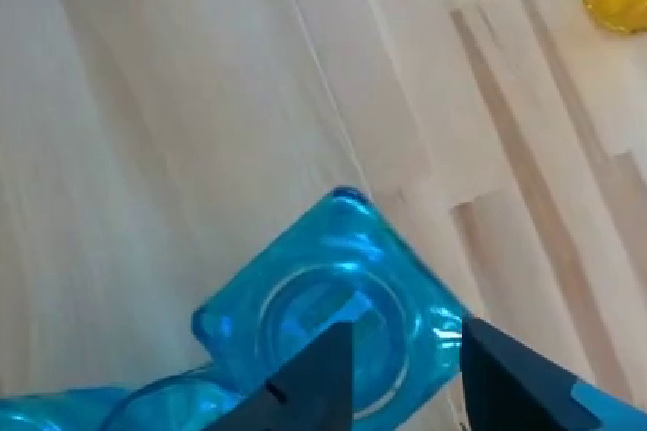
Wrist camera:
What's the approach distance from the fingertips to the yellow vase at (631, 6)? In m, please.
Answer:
about 0.218 m
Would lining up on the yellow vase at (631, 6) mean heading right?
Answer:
yes
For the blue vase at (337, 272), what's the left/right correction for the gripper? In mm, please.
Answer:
left 17 mm
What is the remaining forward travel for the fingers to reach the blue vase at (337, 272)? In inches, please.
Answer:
about 1.2 in
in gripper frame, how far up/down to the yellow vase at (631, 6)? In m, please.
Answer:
up 0.092 m
